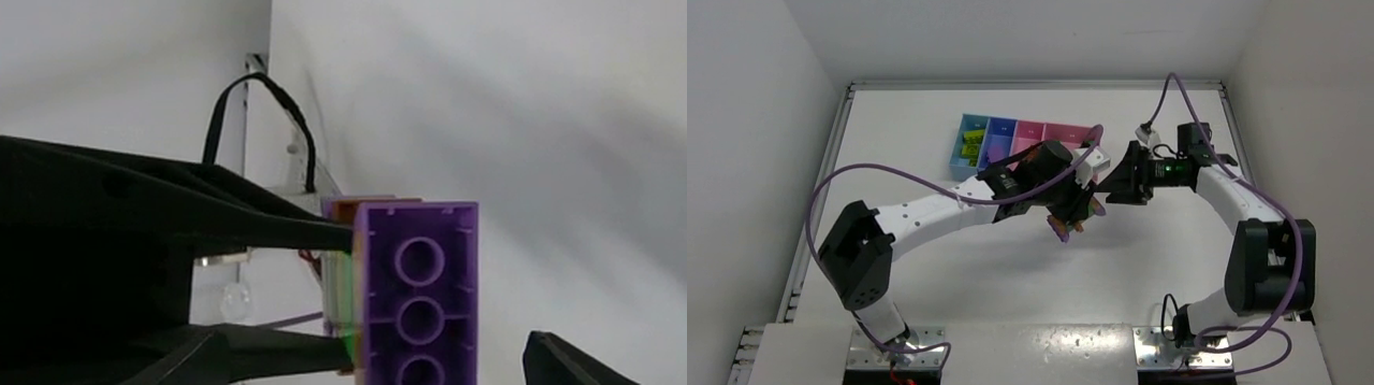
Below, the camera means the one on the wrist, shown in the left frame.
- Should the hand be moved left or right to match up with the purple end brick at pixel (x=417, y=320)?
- Pretty sure it's right.
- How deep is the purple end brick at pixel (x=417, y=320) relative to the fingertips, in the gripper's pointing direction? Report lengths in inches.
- Approx. 0.5 in.
